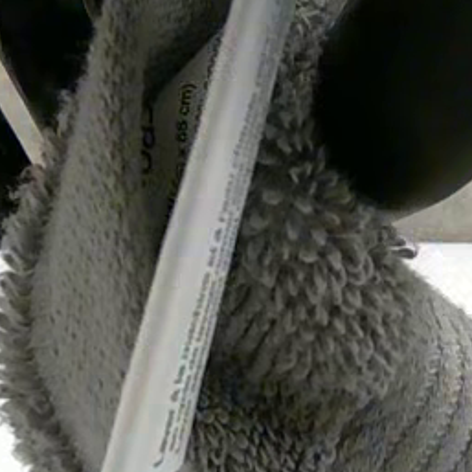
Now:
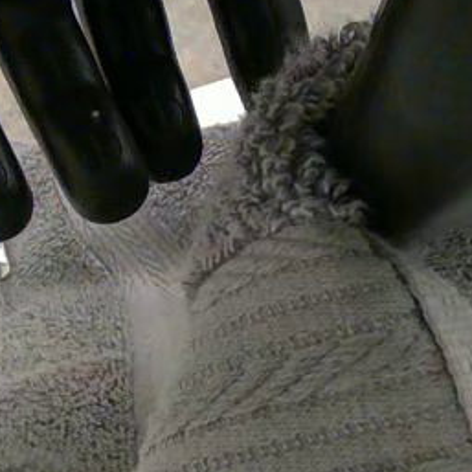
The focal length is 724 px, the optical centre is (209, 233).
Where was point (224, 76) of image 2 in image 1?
hidden
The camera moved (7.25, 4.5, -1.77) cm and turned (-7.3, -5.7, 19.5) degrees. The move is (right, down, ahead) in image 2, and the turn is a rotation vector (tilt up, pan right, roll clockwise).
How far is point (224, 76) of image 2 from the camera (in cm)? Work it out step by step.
Match in image 1: hidden, so can't triangulate
Estimated depth: about 70.2 cm
